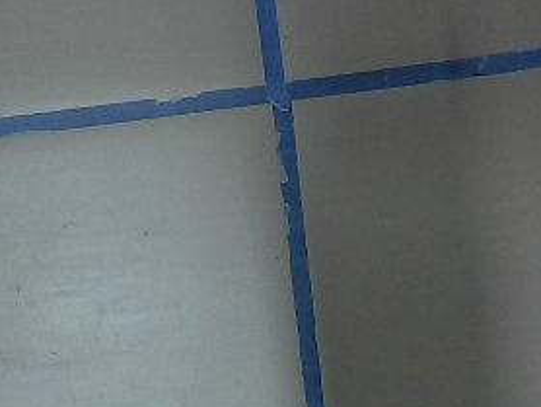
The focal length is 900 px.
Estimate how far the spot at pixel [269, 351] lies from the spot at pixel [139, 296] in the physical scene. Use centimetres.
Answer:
7.6 centimetres
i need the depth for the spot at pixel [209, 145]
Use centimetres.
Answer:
47.1 centimetres
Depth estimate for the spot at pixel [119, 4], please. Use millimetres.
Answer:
461 millimetres
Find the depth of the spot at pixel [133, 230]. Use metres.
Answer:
0.475 metres
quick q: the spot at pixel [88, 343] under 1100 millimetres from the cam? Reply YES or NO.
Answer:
YES
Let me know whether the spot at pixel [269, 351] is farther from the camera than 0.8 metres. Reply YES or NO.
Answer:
NO
